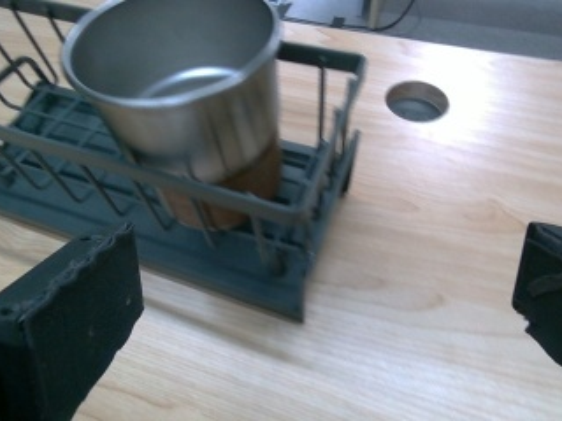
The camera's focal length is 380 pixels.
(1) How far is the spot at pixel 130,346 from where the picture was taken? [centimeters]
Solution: About 20.7 centimeters.
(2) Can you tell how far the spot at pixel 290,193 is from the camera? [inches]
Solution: About 8.5 inches.
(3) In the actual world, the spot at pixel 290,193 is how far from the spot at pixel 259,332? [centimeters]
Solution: About 7.8 centimeters.
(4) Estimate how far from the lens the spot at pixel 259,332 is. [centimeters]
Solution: About 20.7 centimeters.
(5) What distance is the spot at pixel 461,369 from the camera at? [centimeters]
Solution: About 18.9 centimeters.
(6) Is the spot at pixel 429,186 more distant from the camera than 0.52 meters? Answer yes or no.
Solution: No.
